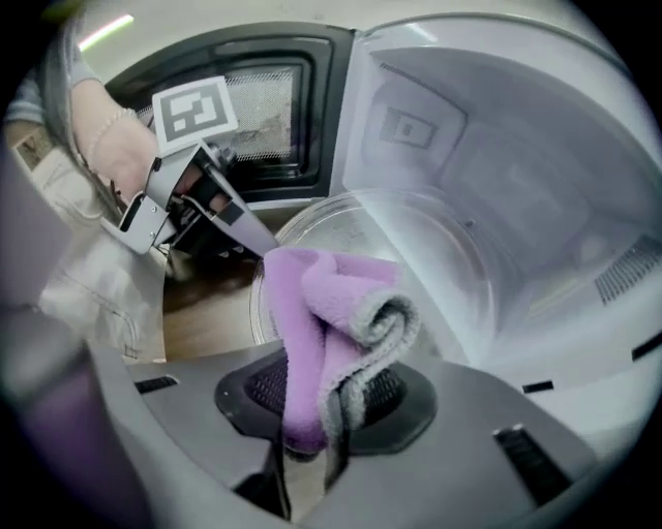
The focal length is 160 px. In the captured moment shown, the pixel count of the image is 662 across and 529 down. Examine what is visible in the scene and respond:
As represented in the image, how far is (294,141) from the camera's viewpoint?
17.9 centimetres

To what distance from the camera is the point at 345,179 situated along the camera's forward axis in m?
0.222

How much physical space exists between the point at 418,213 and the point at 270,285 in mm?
195

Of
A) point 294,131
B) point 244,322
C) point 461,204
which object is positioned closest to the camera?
point 244,322

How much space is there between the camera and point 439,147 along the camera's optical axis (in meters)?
0.243

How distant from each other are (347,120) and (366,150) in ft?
0.219

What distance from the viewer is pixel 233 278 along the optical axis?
0.555 feet

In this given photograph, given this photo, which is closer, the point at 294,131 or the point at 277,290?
the point at 277,290

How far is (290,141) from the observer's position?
0.178 m

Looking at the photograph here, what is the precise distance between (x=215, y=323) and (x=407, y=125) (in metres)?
0.398

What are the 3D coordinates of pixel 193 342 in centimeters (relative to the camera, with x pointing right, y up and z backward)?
(-14.5, -8.4, -12.3)

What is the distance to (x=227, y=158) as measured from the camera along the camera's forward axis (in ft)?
0.432

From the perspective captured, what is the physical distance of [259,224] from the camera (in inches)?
5.45

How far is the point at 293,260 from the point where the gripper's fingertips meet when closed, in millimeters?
59

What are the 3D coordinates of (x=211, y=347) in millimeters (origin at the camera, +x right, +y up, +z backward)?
(-122, -86, -125)

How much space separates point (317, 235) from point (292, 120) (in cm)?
15.5

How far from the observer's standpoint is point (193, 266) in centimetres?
16.9

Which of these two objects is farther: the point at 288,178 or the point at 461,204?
the point at 461,204

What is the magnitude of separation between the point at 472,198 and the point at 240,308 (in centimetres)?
45.0

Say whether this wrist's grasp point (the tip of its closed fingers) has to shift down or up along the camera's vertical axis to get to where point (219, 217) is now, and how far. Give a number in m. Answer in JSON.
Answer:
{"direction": "up", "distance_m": 0.092}

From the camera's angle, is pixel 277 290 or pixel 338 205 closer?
pixel 277 290

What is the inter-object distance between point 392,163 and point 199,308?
14.47 inches

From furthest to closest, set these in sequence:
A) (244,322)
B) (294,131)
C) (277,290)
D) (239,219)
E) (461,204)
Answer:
(461,204)
(294,131)
(244,322)
(239,219)
(277,290)

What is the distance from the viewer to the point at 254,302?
155 millimetres

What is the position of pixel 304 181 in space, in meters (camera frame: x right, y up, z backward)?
(-0.041, 0.125, -0.222)

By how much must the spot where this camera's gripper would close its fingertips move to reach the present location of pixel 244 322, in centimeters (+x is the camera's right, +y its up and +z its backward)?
(-8.3, -0.9, -3.9)

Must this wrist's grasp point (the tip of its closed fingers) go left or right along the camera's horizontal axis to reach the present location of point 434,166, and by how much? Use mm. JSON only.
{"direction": "right", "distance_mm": 234}
